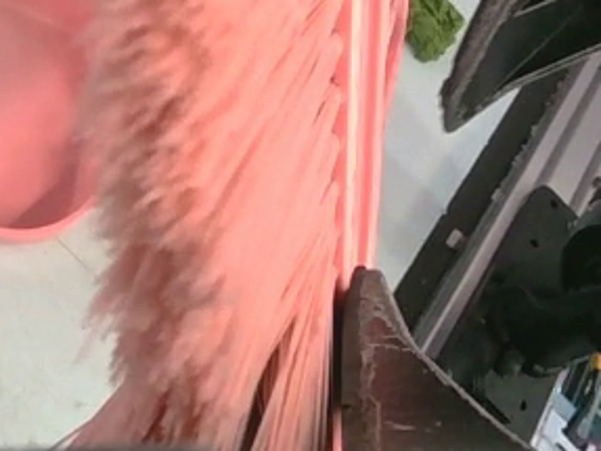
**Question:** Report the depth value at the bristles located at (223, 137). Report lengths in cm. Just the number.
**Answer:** 7.3

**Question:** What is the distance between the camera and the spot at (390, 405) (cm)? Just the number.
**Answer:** 9.0

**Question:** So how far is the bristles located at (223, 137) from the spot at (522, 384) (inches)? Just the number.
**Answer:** 18.6

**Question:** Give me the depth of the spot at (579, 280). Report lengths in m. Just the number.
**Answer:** 0.460

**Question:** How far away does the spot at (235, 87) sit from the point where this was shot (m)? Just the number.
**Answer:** 0.075

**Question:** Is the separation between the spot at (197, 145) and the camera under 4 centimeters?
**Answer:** no

